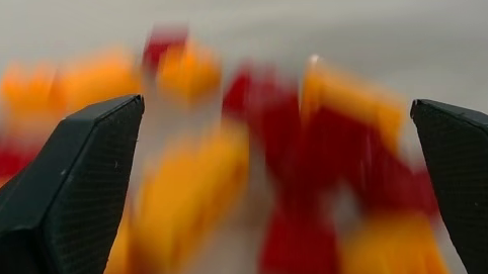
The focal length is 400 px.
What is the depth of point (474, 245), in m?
0.076
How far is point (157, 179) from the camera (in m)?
0.157
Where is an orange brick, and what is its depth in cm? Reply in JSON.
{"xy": [189, 70], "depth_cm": 23.2}
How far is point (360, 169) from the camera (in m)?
0.175
